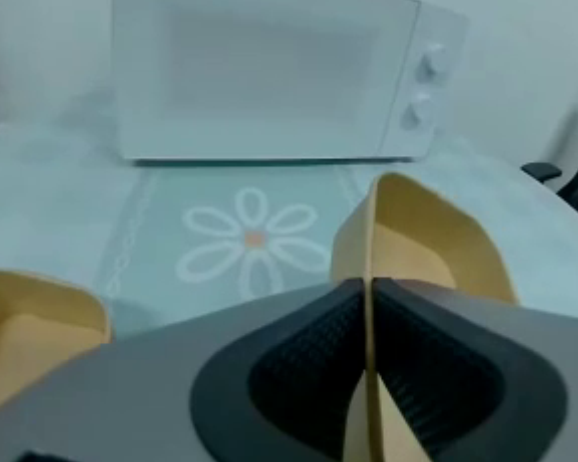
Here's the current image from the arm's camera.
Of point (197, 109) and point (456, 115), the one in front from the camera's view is point (197, 109).
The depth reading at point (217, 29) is 27.2 cm.
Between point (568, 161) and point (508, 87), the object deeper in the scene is point (568, 161).
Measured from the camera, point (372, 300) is 11.5 cm away.
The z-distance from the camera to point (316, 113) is 36.7 cm.
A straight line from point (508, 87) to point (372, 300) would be 106.3 cm long.
